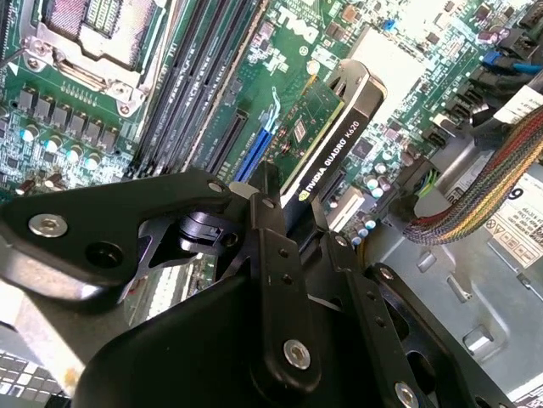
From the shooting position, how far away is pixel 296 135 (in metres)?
0.140

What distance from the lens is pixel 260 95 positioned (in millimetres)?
216

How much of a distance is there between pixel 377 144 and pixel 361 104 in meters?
0.130

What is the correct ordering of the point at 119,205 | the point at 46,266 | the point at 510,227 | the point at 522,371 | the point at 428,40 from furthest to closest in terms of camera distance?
the point at 428,40 → the point at 510,227 → the point at 522,371 → the point at 119,205 → the point at 46,266

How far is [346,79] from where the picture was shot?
0.415 feet

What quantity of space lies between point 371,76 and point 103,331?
0.352 feet

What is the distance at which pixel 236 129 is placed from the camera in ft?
0.734

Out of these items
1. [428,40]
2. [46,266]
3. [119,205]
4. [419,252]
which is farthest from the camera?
[419,252]

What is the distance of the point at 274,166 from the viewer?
142 mm

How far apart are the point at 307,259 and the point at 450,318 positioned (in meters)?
0.115

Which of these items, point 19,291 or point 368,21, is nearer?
point 19,291

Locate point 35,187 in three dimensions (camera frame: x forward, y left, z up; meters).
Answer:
(0.243, 0.172, 0.012)

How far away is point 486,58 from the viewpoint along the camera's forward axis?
20.9cm

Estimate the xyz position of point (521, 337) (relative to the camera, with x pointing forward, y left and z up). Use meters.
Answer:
(0.153, -0.116, -0.062)

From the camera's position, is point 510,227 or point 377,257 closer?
point 510,227

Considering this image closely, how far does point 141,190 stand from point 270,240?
0.121ft

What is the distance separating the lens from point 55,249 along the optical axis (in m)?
0.061

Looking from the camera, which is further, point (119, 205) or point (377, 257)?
point (377, 257)

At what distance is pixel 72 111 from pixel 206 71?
0.092 meters

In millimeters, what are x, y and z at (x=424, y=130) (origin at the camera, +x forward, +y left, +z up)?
(233, -108, 51)

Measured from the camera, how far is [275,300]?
0.073m

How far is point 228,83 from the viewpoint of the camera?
0.693 feet

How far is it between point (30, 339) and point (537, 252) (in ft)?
0.665
